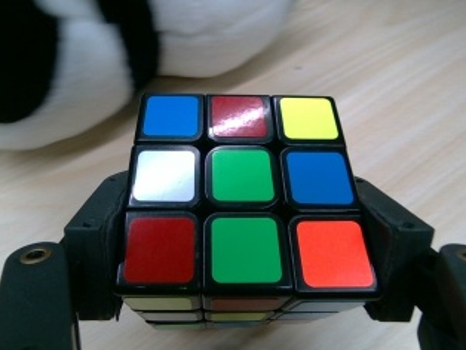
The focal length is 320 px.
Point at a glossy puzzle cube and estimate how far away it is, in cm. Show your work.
Pixel: (244, 255)
Edge pixels: (126, 210), (359, 214)
Size in the image = sqrt((359 - 126)**2 + (214 - 210)**2) = 233 px
True size ~ 4.9 cm
Distance from the camera = focal length * true size / size in the image = 320 * 4.9 / 233 = 6.7 cm
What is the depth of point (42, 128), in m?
0.146
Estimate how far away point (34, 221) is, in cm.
15.9
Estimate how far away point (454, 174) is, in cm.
16.5
